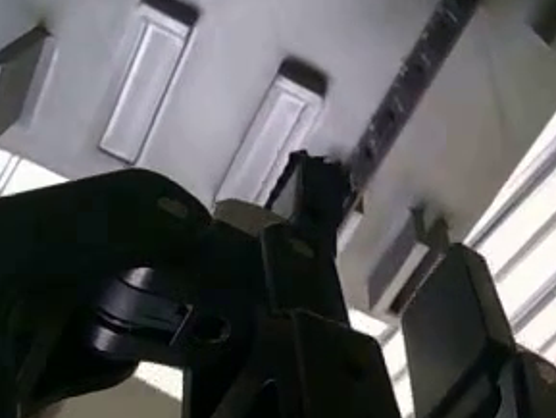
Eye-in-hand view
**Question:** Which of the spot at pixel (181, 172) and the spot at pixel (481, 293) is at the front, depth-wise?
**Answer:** the spot at pixel (481, 293)

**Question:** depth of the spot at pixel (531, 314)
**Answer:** 29.8 cm

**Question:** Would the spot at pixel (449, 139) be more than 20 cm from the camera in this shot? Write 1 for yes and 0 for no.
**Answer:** 1

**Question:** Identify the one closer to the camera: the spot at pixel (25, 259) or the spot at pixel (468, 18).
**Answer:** the spot at pixel (25, 259)

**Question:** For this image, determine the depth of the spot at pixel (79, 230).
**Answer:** 9.7 cm

